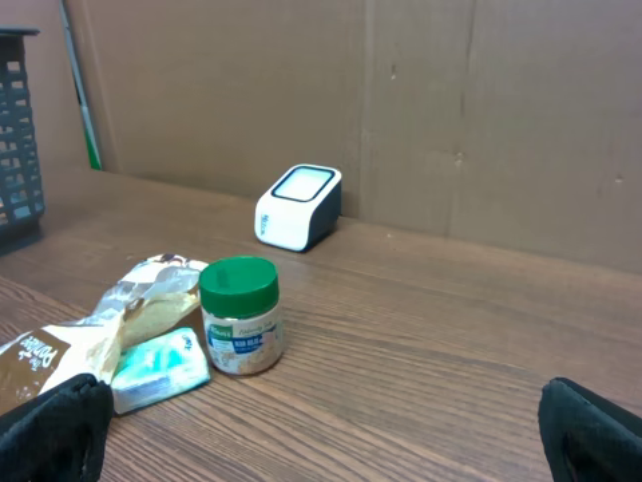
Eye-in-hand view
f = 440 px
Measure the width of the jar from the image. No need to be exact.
6 centimetres

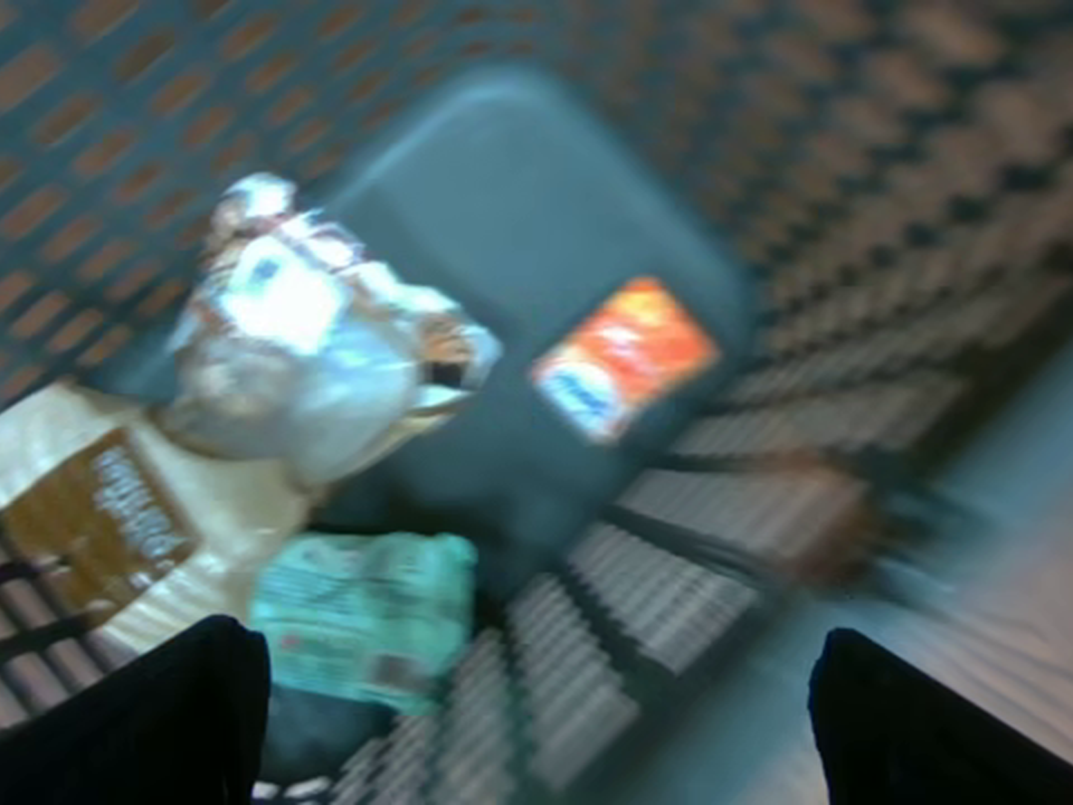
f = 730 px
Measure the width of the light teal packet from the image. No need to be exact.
7 centimetres

